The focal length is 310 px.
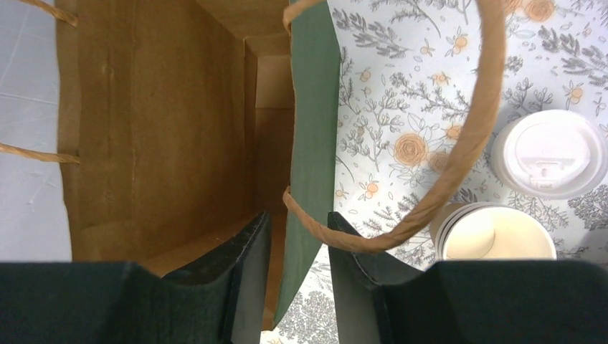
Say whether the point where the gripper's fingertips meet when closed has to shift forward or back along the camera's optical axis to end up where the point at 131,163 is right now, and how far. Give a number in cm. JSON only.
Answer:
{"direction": "forward", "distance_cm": 5.5}

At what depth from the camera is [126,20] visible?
19.4cm

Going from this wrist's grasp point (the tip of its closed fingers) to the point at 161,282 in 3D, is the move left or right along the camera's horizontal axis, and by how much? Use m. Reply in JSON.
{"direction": "left", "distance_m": 0.017}

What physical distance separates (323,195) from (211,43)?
183 millimetres

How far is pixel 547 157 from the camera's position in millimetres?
315

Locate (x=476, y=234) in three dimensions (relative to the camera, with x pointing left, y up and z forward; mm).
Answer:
(-183, -64, 328)

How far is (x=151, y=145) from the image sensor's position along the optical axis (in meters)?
0.22

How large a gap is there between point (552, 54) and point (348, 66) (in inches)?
9.06

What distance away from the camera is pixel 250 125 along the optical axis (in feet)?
1.31

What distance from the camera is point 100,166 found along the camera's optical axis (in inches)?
7.13

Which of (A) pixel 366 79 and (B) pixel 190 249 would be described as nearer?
(B) pixel 190 249

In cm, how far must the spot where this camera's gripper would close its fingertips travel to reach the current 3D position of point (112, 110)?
13.6

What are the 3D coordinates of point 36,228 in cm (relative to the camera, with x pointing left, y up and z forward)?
(29.4, -5.9, 33.3)

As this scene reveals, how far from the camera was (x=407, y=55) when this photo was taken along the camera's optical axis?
37.5 cm

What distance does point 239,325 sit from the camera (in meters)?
0.08

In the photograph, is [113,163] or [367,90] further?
[367,90]

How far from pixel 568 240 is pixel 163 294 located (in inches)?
17.73

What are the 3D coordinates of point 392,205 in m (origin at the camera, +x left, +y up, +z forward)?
(-0.109, -0.038, 0.386)

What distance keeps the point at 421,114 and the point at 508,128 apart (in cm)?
9.3

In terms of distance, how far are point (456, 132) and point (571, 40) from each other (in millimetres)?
156

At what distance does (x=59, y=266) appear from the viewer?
3.4cm

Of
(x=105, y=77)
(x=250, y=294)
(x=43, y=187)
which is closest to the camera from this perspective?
(x=250, y=294)

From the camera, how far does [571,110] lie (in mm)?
346

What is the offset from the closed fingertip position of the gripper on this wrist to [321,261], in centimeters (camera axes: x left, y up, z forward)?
(-2.3, -9.5, 25.6)

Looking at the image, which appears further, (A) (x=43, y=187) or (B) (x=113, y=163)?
(A) (x=43, y=187)

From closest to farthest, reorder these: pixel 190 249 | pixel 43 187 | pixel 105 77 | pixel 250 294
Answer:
pixel 250 294, pixel 105 77, pixel 190 249, pixel 43 187

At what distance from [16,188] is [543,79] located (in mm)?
562
